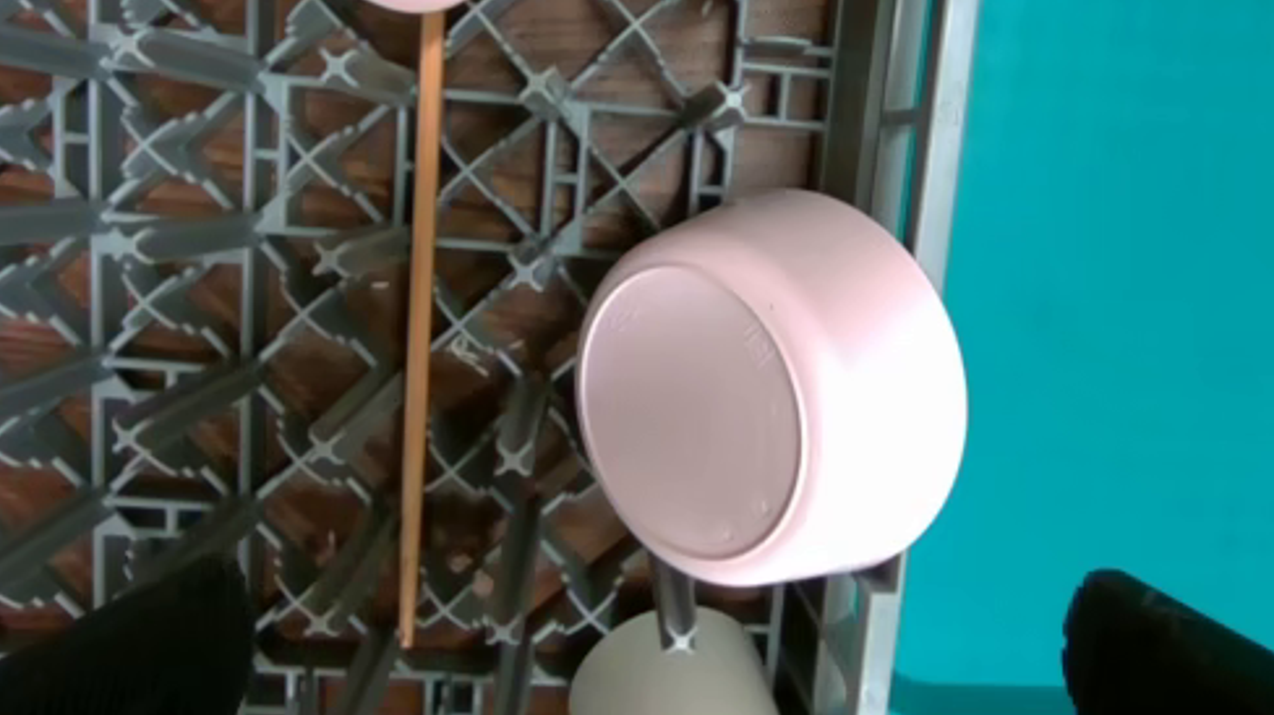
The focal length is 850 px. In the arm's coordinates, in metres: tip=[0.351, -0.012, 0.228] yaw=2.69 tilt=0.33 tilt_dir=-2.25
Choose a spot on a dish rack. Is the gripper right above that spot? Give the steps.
Dish rack: at (118, 100)
Where the gripper would land: (620, 353)
Gap right in the image ~ -0.170 m
Gap up in the image ~ 0.075 m
Image right, in the arm's axes = (cos(yaw), sin(yaw)) = (cos(2.69), sin(2.69)) = (-0.900, 0.436)
Image up, in the arm's axes = (-sin(yaw), cos(yaw)) = (-0.436, -0.900)
Move = gap right * image right + gap up * image up = -0.170 * (-0.900, 0.436) + 0.075 * (-0.436, -0.900) = (0.120, -0.142) m
Goal = tip + move = (0.351, -0.012) + (0.120, -0.142) = (0.471, -0.154) m
Length of the move = sqrt(0.120**2 + (-0.142)**2) = 0.186 m
Lined up (within 0.02 m)? 0.186 >= 0.02, so no
